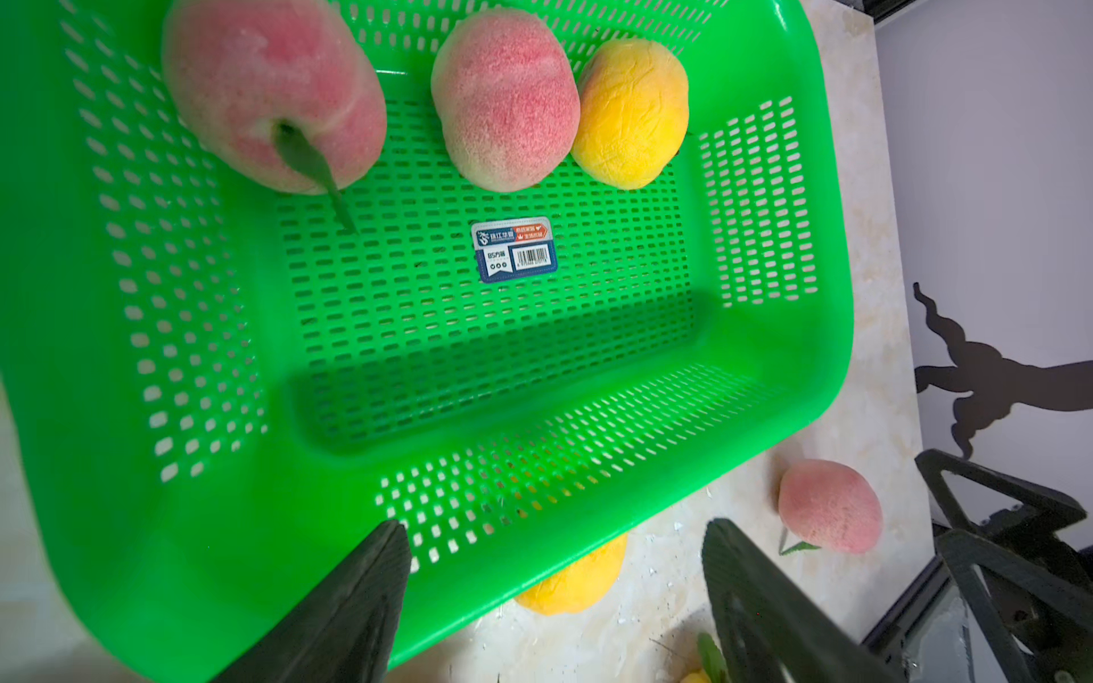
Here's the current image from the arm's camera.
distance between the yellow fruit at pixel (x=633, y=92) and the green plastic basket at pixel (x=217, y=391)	232 millimetres
